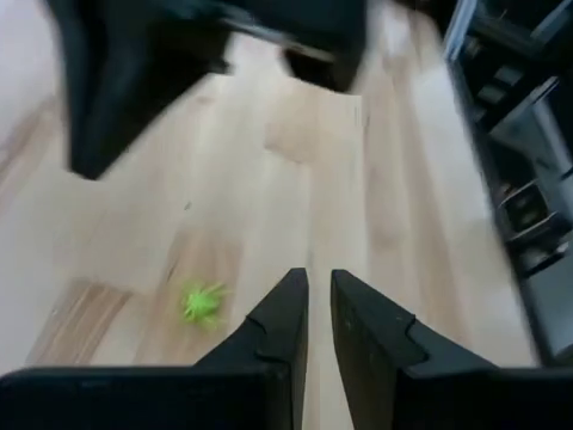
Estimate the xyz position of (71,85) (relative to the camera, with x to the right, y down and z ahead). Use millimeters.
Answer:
(-87, -52, 155)

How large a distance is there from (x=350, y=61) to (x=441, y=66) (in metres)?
0.465

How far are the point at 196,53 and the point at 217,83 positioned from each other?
0.587 ft

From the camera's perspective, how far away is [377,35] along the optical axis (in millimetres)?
508

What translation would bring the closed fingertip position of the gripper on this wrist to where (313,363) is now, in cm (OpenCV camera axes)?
(0.6, 6.5, 11.0)

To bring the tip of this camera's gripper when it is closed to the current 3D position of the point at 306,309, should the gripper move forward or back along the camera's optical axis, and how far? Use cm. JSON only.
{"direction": "back", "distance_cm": 2.6}

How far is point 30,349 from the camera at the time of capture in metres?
0.173

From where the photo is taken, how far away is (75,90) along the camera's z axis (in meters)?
0.154

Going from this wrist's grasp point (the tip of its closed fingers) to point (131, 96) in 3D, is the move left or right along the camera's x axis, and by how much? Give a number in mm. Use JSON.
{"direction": "left", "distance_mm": 70}

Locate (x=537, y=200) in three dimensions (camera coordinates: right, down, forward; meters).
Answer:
(0.214, -0.013, 0.328)

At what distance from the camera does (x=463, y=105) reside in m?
0.484

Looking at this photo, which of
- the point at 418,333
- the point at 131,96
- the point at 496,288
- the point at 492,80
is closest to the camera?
the point at 418,333

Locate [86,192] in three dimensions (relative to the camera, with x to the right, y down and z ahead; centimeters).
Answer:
(-11.8, -1.3, 22.7)

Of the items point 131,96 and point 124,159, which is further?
point 124,159

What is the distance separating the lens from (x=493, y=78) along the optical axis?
2.218ft

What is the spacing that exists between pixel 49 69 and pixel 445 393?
0.317 m

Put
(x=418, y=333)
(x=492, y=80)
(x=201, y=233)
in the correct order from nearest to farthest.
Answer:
1. (x=418, y=333)
2. (x=201, y=233)
3. (x=492, y=80)

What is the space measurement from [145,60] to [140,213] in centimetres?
11.2

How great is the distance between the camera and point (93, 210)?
0.222m

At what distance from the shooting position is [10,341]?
17.2 cm

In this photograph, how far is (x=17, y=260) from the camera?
192 mm

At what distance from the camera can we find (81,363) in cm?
17.7

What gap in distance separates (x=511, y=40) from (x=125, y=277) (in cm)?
71.2

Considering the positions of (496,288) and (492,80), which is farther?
(492,80)

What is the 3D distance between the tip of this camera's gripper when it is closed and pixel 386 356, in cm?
4.7

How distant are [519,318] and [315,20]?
11.52 inches

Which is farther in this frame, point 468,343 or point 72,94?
point 468,343
